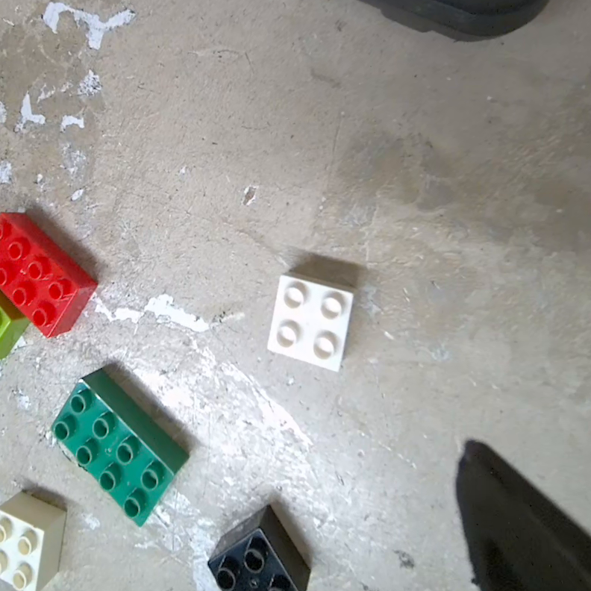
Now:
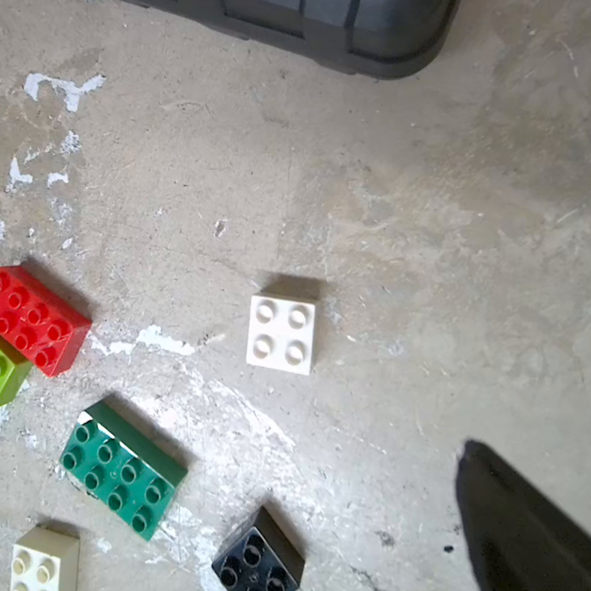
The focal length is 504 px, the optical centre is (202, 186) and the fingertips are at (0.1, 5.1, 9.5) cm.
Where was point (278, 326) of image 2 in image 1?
[308, 313]
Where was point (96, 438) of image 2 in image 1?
[93, 409]
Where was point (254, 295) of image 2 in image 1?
[283, 274]
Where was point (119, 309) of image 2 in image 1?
[128, 272]
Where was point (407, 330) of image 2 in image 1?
[456, 334]
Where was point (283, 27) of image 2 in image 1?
out of view
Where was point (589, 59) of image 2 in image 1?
out of view
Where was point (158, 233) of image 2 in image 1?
[179, 193]
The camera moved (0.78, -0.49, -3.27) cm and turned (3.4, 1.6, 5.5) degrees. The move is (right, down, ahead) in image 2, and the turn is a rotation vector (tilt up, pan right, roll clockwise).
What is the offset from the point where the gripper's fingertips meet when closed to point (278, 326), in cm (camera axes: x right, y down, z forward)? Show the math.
Same point in image 1: (308, 313)
Lens distortion: small
Without the rotation = (308, 313) rotated by (-3.4, -1.6, -5.5) degrees = (308, 334)
Disparity in x = 308 - 278 = 30 px
Pixels from centre = 308 - 202 = 106 px
Depth = (focal length * move right - pixels from centre * move ahead) / disparity = (504 * 0.78 - 106 * (-3.27)) / 30 = (393.12 - (-346.62)) / 30 = 739.74 / 30 = 24.7 cm
Right of the camera ~ 3.7 cm
Down from the camera ~ 6.4 cm
Offset = (right, down, depth) - fingertips = (3.7, 6.4, 24.7) - (0.1, 5.1, 9.5) = (3.6, 1.3, 15.2) cm
If I closed now, would that point be between the fingertips? no
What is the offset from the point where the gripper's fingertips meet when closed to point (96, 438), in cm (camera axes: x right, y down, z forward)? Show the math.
Same point in image 1: (93, 409)
Lens distortion: small, but non-square pixels can throw off triangulation
Depth by eye ~ 27.6 cm
Right of the camera ~ -5.8 cm
Down from the camera ~ 12.9 cm
Offset = (right, down, depth) - fingertips = (-5.8, 12.9, 27.6) - (0.1, 5.1, 9.5) = (-5.9, 7.8, 18.1) cm
If I closed now, would that point be between the fingertips? no
